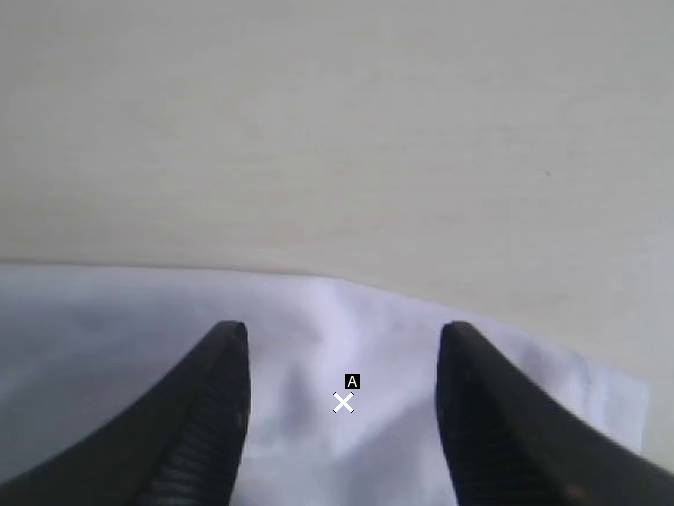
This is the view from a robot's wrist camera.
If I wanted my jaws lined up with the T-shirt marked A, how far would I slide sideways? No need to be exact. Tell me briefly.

About 2 mm right.

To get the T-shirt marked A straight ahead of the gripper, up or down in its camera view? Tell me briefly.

In the picture, down.

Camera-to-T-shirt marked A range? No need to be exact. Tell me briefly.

Roughly 174 mm.

